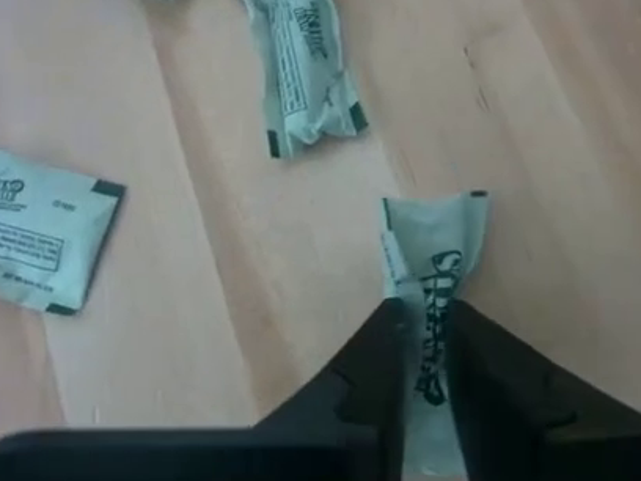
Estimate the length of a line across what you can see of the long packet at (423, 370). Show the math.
Real size ≈ 5.7 cm
Edge pixels: (417, 472), (435, 201)
Size in pixels = √((435 - 417)² + (472 - 201)²) = 272 px
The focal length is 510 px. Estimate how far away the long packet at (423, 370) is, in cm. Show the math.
Distance from the camera = focal length × real size / size in pixels = 510 × 5.7 / 272 = 10.7 cm
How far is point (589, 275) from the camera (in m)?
0.109
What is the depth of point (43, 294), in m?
0.117
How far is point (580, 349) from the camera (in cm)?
10.7
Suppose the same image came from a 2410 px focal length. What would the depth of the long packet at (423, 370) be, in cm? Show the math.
Distance from the camera = focal length × real size / size in pixels = 2410 × 5.7 / 272 = 50.5 cm
